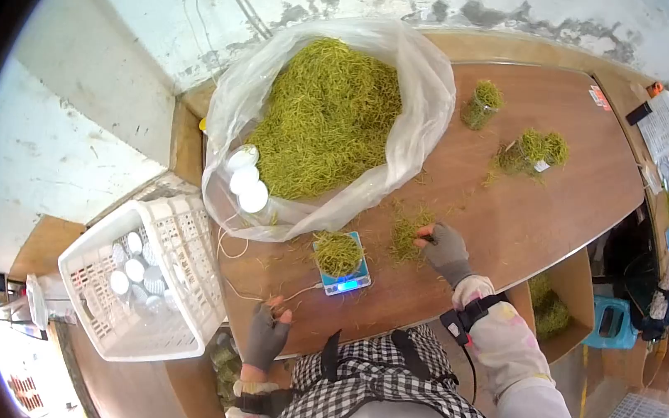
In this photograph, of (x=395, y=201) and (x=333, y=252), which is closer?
(x=333, y=252)

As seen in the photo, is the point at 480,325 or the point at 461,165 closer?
the point at 480,325

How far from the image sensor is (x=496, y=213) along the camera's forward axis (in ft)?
1.881

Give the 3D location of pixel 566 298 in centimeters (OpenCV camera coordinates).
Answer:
(131.8, 50.6, 93.9)

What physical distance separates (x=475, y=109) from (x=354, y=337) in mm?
649

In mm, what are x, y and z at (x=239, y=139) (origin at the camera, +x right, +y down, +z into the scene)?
(-269, -193, 663)

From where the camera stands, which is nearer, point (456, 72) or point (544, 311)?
point (456, 72)

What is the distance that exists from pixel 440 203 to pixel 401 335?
1.082 ft

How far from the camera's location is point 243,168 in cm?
61.7

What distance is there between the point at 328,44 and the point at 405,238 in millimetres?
473

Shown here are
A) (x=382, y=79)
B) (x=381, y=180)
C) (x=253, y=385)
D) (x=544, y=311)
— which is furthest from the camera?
(x=544, y=311)

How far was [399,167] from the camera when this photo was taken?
1.727ft

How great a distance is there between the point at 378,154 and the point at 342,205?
176 mm

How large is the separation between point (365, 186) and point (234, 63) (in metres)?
0.421

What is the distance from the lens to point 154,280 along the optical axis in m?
0.721

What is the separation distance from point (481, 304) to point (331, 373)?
0.877 ft

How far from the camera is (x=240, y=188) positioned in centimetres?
62.2

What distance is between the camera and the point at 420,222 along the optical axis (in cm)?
58.0

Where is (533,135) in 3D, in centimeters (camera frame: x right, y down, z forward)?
(48.6, -19.4, 47.2)

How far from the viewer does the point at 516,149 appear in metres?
0.511

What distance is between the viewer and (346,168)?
606 millimetres

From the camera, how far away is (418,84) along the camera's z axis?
549 mm

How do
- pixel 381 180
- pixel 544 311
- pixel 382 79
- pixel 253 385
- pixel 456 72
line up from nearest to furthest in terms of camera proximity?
1. pixel 253 385
2. pixel 381 180
3. pixel 382 79
4. pixel 456 72
5. pixel 544 311
